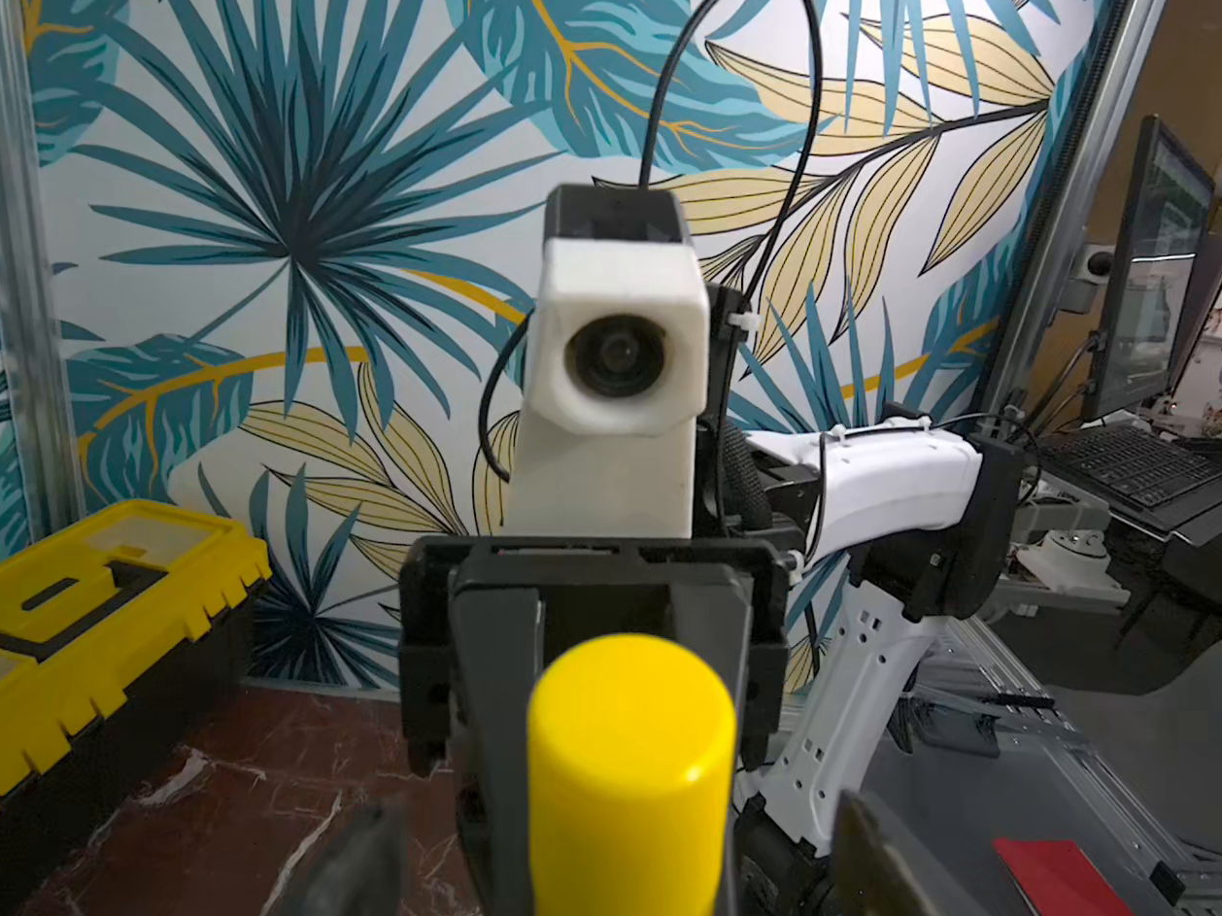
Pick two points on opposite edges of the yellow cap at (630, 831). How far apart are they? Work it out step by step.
Actual size: about 2.3 cm
Edge pixels: (529, 831), (725, 831)
Size in pixels = 725 - 529 = 196 px
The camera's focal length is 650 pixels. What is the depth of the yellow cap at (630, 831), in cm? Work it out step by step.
Distance from the camera = focal length * actual size / size in pixels = 650 * 2.3 / 196 = 7.6 cm
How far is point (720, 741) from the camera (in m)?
0.077
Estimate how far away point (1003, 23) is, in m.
0.629
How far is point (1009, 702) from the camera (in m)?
0.945
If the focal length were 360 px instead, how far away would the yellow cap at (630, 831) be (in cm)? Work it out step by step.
Distance from the camera = focal length * actual size / size in pixels = 360 * 2.3 / 196 = 4.2 cm
